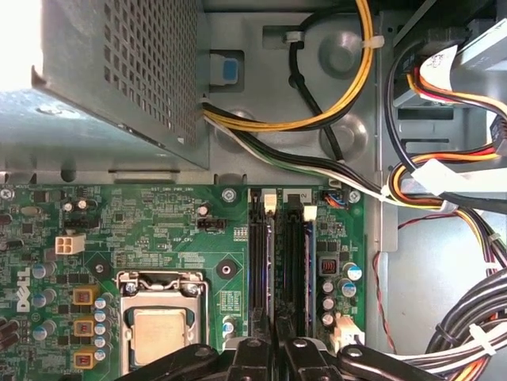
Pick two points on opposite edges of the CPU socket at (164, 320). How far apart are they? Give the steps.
Real size ≈ 5.0 cm
Opposite edges: (120, 323), (208, 319)
Size in pixels = √((208 - 120)² + (323 - 319)²) = 88 px
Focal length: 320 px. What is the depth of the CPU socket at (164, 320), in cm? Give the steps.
Distance = focal length · real size / size in pixels = 320 · 5.0 / 88 = 18.2 cm
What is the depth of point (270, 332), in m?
0.124
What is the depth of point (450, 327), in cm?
13.7
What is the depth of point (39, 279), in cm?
18.5
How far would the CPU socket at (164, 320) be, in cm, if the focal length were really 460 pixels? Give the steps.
Distance = focal length · real size / size in pixels = 460 · 5.0 / 88 = 26.1 cm
